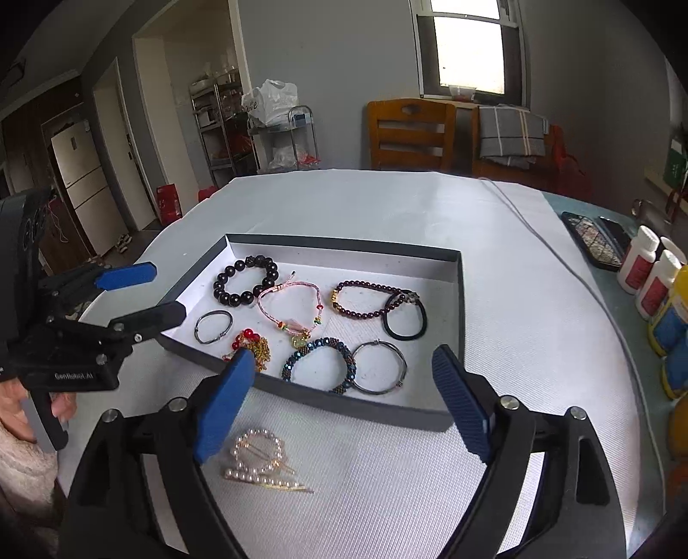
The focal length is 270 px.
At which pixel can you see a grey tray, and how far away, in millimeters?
(344,244), 288 millimeters

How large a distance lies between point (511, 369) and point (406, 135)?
1154 mm

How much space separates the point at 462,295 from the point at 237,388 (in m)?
0.185

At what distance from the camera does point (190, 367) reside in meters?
0.225

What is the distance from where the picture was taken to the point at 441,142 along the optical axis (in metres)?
0.984

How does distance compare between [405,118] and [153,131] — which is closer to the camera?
[405,118]

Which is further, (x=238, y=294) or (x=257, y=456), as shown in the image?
(x=238, y=294)

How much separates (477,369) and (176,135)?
268.0 centimetres

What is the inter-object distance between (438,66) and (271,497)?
4.956 feet

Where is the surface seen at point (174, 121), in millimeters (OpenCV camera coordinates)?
(-1508, -1463, 1718)

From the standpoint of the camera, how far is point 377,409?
5.89 inches

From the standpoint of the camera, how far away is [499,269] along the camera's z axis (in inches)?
10.99

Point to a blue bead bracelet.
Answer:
(320, 342)

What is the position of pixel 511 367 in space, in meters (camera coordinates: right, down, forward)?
(0.148, 0.074, 0.186)

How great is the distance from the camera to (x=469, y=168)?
1003 millimetres

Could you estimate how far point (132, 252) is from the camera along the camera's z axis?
218.4 cm

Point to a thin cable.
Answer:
(554, 254)

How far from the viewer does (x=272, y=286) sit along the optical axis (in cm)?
29.0

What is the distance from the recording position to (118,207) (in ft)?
7.744
